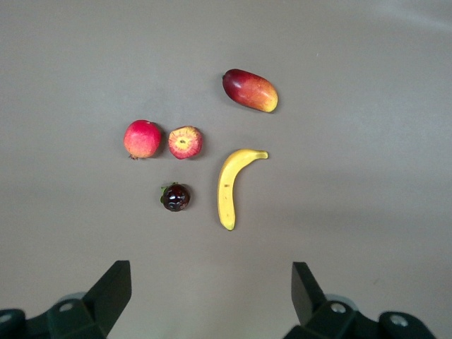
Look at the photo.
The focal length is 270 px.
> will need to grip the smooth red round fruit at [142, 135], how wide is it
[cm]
That'd be about 7.3cm.
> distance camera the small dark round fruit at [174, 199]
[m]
Around 0.582m.
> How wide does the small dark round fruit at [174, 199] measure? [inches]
About 2.3in, judging by the image.
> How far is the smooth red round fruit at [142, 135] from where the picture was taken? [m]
Roughly 0.551m.
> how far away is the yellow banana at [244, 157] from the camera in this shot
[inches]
Maybe 22.8in.
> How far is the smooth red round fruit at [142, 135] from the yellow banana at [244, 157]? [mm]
The distance is about 213mm.
